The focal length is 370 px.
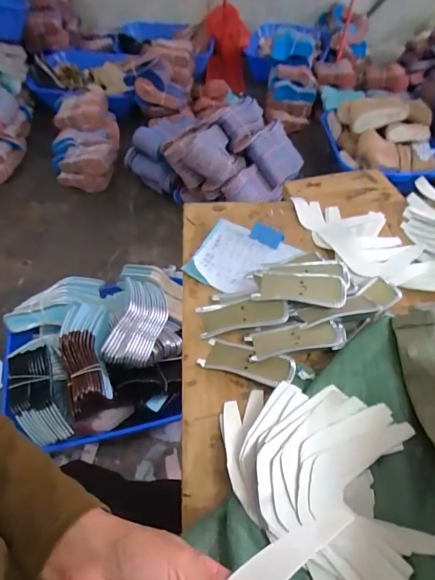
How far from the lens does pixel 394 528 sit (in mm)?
313

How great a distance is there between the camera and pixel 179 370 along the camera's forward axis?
37.77 inches

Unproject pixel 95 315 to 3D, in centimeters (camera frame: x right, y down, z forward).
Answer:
(-31.6, 7.7, 98.2)

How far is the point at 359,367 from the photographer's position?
42.5cm

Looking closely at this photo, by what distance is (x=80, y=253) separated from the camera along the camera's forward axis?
164.3 cm

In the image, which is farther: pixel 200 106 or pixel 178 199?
pixel 200 106

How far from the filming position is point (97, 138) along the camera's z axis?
1.924 metres

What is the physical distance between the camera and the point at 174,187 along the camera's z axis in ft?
5.792

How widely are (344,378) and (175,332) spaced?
0.694 m

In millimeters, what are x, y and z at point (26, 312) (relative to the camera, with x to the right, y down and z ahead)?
(-532, 75, 1060)

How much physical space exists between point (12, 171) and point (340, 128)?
5.349 feet

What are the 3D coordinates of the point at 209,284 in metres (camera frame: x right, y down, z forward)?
(-0.011, -0.002, 0.554)

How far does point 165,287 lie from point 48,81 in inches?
61.06

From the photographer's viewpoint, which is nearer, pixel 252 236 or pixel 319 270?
pixel 319 270

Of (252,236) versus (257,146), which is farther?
(257,146)

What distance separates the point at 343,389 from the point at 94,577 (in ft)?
1.033

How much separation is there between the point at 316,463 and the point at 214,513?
115 millimetres

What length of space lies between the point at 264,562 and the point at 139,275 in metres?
1.001

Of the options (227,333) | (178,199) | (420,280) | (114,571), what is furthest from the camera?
(178,199)

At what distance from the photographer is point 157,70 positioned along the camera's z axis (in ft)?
6.476

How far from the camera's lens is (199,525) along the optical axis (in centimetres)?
32.5

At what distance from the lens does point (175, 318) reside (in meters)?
1.135

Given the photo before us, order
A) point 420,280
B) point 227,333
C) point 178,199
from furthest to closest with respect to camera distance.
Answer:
point 178,199
point 420,280
point 227,333
